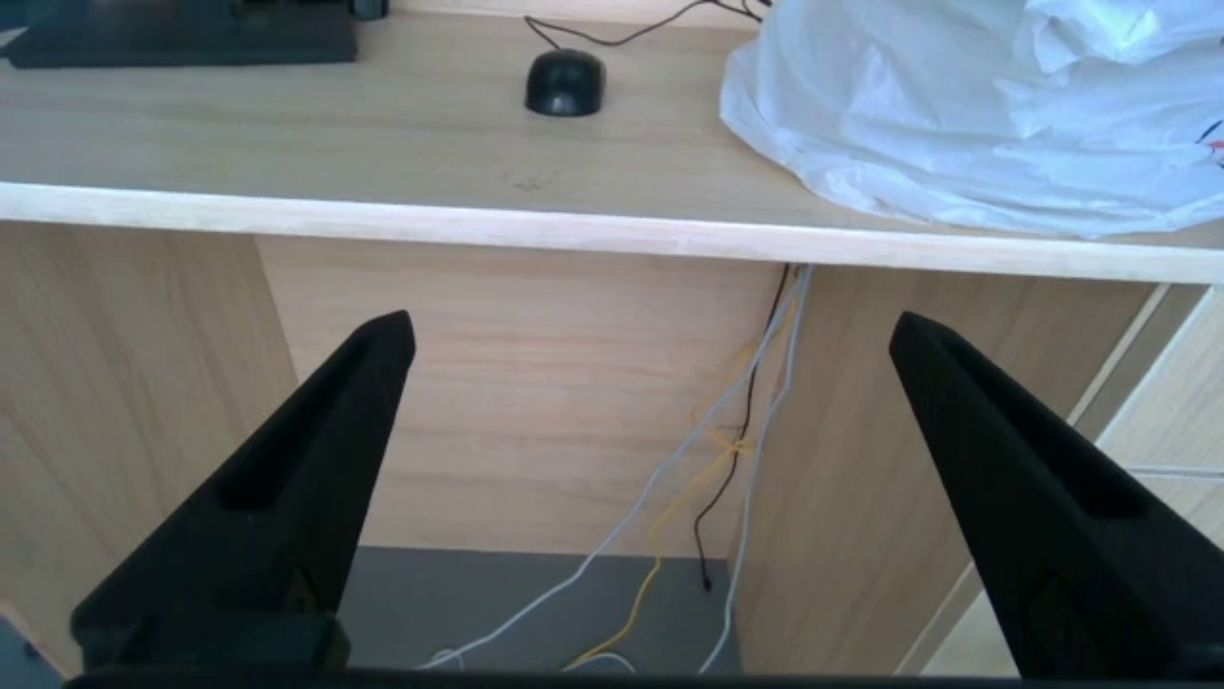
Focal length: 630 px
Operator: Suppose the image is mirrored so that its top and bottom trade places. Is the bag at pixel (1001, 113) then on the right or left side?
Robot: Right.
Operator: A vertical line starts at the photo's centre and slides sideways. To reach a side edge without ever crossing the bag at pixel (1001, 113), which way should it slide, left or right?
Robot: Left.
